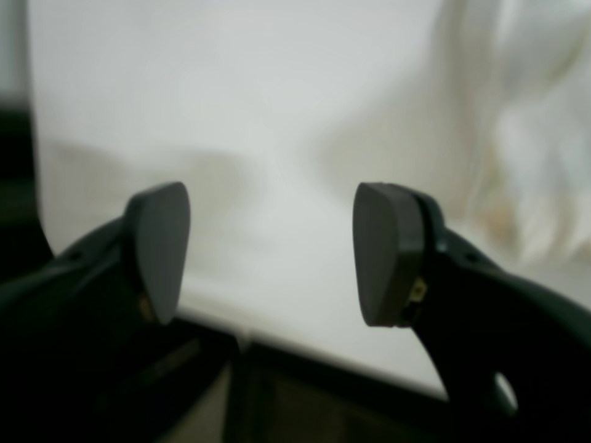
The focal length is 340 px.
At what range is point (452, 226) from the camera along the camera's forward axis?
0.156 m

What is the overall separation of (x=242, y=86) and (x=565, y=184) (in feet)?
0.513

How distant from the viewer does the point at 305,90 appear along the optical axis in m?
0.172

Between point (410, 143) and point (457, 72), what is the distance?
34 mm

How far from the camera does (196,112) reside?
0.199 meters

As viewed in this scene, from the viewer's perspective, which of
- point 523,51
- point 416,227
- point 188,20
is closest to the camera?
point 416,227

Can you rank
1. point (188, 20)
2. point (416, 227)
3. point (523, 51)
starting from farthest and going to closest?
point (188, 20) → point (523, 51) → point (416, 227)

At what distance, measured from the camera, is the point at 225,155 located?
0.196 meters

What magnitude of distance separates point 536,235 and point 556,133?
0.136 feet

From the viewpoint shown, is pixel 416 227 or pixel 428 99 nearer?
pixel 416 227

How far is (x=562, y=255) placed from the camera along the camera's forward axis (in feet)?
0.465

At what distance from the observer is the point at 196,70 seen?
19.4cm

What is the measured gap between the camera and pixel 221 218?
0.204 metres

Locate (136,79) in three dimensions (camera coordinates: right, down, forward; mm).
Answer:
(-103, -92, 212)

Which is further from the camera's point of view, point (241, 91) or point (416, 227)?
point (241, 91)

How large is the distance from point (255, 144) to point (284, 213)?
0.138 ft

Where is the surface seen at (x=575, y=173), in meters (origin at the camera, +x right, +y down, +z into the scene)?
(0.109, -0.019, 0.135)

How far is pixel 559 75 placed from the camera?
0.434ft

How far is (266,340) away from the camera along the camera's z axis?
0.209 m

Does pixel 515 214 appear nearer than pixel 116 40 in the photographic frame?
Yes

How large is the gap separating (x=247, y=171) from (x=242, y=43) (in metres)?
0.069

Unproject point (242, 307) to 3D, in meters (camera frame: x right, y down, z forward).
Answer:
(-0.034, 0.055, 0.211)
